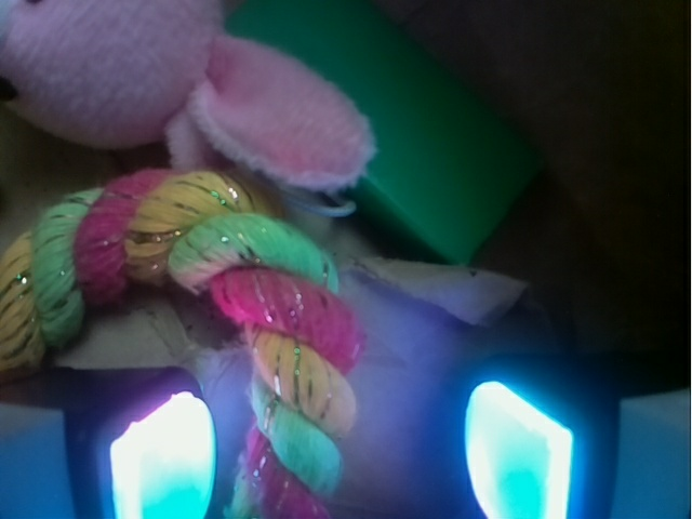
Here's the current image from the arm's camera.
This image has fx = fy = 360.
camera range to the surface at column 535, row 67: 6.4 cm
dist the surface at column 319, row 233 to the surface at column 567, row 324: 5.2 cm
distance camera to the surface at column 319, row 233: 6.3 cm
camera depth of the surface at column 602, row 277: 6.7 cm
line length the surface at column 589, row 288 to the surface at column 570, row 72: 4.1 cm
